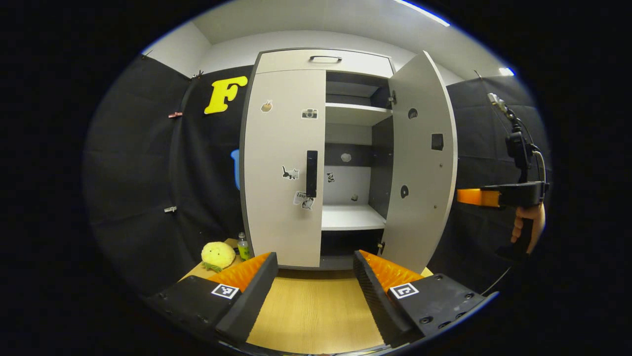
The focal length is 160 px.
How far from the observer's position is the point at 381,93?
518 millimetres

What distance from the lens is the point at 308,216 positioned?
49.1cm

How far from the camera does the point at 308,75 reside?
0.42 m

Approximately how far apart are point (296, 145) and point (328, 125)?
1.265ft

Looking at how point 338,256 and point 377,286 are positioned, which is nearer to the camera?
point 377,286

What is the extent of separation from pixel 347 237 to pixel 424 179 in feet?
1.86

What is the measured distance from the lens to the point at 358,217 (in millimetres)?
605

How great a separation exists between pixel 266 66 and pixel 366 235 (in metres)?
0.99

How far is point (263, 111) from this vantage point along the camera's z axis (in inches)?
17.43

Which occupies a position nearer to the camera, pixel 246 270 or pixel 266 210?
pixel 246 270

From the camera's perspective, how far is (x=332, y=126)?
0.76 m

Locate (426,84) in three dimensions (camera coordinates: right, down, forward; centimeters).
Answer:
(26.3, -25.9, 23.4)

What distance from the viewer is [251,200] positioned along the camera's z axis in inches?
19.19

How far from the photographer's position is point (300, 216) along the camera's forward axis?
19.40 inches

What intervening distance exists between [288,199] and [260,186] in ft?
0.33

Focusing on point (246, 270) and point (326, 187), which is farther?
point (326, 187)

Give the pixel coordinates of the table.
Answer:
[311, 311]

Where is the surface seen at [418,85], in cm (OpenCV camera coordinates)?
(26.3, -27.5, 26.4)
